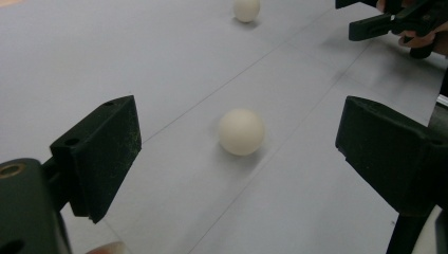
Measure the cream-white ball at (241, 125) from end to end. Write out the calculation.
Physical size ≈ 3.8 cm
Opposite edges: (241, 109), (241, 155)
Size in the image = 155 - 109 = 46 px
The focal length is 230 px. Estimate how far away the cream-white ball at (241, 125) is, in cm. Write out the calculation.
Distance from the camera = focal length × physical size / size in the image = 230 × 3.8 / 46 = 19.0 cm
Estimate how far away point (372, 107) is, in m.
0.081
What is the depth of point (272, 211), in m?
0.179
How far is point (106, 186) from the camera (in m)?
0.072
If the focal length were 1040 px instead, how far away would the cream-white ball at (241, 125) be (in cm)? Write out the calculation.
Distance from the camera = focal length × physical size / size in the image = 1040 × 3.8 / 46 = 85.9 cm
